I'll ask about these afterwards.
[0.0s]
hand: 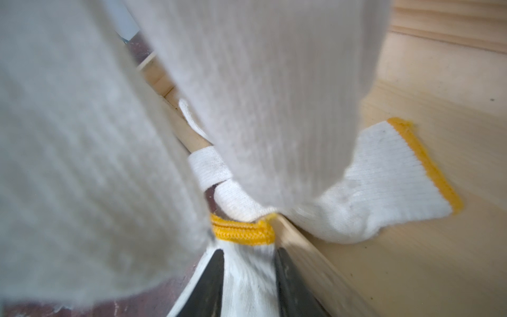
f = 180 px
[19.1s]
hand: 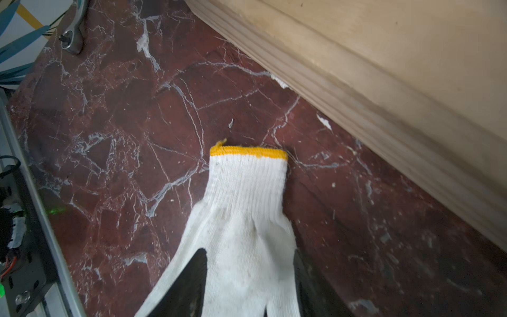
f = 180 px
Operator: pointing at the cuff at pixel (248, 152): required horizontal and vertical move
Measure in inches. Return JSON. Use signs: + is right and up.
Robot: {"right_in": -0.1, "up_in": 0.9}
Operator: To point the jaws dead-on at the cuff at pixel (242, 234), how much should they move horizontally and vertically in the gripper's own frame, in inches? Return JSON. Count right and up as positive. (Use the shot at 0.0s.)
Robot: {"right_in": -0.2, "up_in": 0.2}
